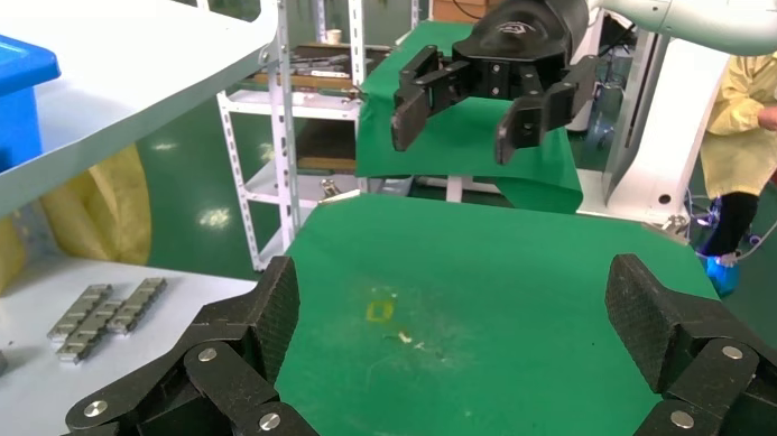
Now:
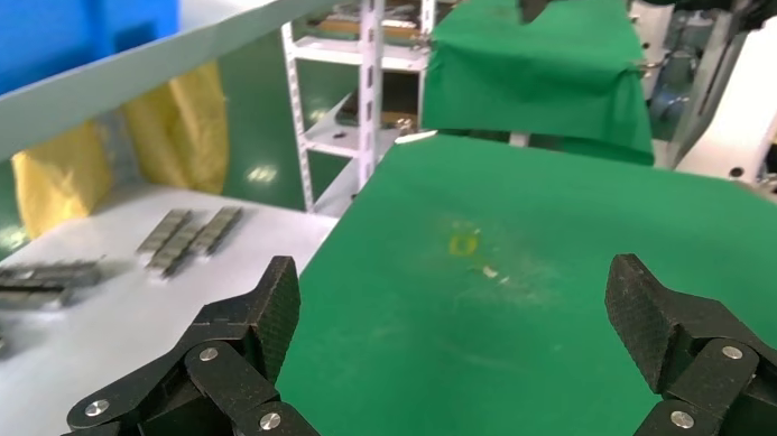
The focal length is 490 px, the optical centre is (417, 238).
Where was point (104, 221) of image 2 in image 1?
[15, 302]
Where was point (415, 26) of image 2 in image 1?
[348, 76]
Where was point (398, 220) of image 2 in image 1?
[317, 288]
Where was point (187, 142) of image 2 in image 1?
[106, 214]
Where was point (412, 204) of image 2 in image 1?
[331, 270]
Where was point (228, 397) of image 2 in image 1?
on the gripper
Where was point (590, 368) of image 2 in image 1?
[499, 432]
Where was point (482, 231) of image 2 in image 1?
[400, 294]
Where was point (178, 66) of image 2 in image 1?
[42, 186]
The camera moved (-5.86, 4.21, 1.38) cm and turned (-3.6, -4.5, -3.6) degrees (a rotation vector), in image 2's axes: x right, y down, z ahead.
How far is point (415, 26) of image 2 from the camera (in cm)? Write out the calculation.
Match in image 1: (348, 76)
Lens distortion: small
Corrected for the turn = (348, 76) rotated by (3.6, 4.5, 3.6) degrees = (397, 39)
Shift in x = 397 − 415 = -18 px
Pixels from centre = 397 − 417 = -20 px
Depth = (focal length × move right − pixels from centre × move ahead) / shift = (490 × (-5.86) − (-20) × 1.38) / (-18) = (-2871.4 − (-27.6)) / (-18) = -2843.8 / (-18) = 158.0 cm
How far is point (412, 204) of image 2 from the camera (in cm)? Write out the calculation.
Match in image 1: (331, 270)
Lens distortion: small
Corrected for the turn = (331, 270) rotated by (3.6, 4.5, 3.6) degrees = (369, 235)
Shift in x = 369 − 412 = -43 px
Pixels from centre = 369 − 417 = -48 px
Depth = (focal length × move right − pixels from centre × move ahead) / shift = (490 × (-5.86) − (-48) × 1.38) / (-43) = (-2871.4 − (-66.24)) / (-43) = -2805.16 / (-43) = 65.2 cm
